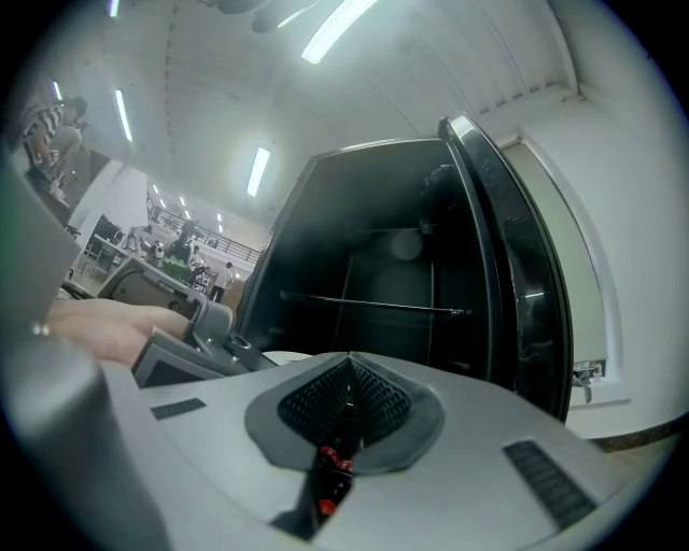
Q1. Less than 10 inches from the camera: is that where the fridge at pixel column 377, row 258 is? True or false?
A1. false

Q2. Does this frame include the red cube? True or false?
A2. false

